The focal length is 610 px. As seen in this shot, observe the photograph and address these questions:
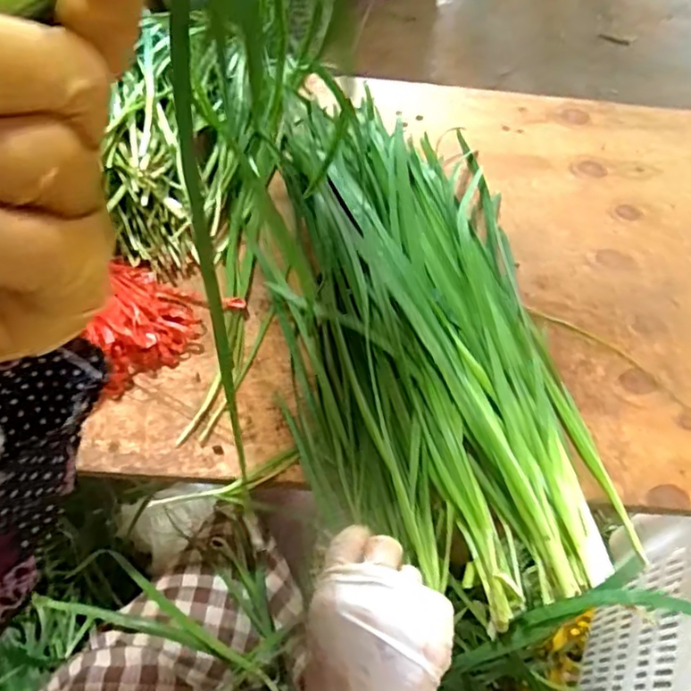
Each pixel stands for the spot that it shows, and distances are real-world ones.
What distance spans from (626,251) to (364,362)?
1.010 ft

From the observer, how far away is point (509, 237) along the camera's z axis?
1.886 ft

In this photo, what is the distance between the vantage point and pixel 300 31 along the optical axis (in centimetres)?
166.3

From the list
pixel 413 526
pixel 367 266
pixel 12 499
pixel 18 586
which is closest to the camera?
pixel 12 499

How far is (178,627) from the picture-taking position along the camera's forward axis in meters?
0.490

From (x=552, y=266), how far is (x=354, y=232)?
208 millimetres

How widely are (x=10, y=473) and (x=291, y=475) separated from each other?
240 mm

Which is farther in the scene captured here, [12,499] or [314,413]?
[314,413]

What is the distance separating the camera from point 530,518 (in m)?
0.380

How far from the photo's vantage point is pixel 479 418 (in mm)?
408

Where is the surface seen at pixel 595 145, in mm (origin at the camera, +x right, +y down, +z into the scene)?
(270, -216, 663)

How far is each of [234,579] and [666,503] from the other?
0.352 metres

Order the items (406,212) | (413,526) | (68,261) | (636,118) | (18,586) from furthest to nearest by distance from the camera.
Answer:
(636,118) → (406,212) → (413,526) → (18,586) → (68,261)

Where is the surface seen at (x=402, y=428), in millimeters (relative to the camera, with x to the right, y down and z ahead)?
(39, 56, 417)

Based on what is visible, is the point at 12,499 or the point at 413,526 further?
the point at 413,526

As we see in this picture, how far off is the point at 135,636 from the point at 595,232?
0.541 m

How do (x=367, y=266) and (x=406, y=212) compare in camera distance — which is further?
(x=406, y=212)

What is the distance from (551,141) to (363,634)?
21.58 inches

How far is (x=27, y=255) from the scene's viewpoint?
0.127 meters

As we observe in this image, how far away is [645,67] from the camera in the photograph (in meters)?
1.839

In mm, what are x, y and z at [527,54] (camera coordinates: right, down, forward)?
(555, -889, 1874)

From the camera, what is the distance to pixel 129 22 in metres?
0.136

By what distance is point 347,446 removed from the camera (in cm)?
44.1
